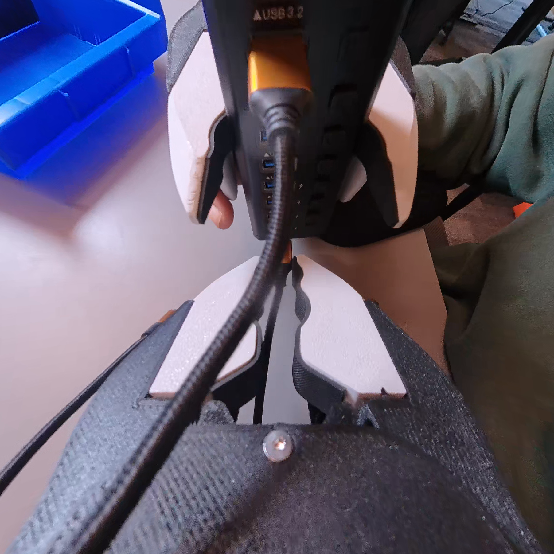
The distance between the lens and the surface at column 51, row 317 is 6 in.
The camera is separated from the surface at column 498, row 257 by 8 in.
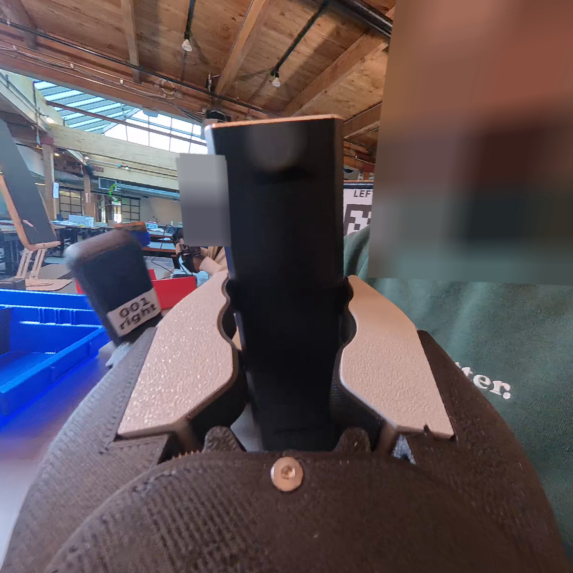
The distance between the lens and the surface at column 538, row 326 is 8 in.
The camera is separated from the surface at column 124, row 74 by 167 in.
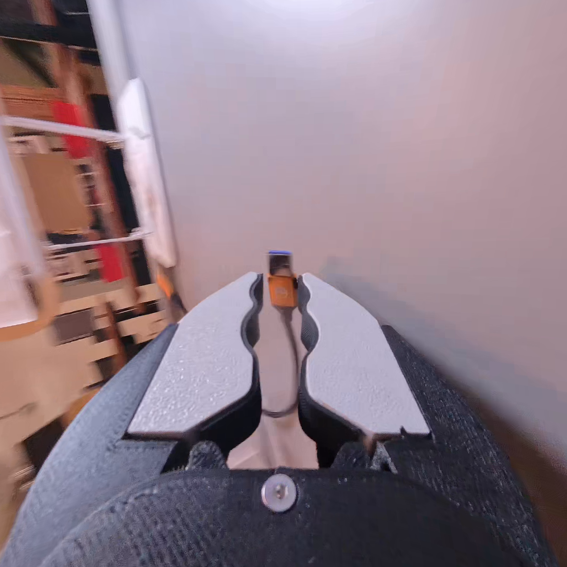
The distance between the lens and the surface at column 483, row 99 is 3 in.
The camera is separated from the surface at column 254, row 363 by 3 in.
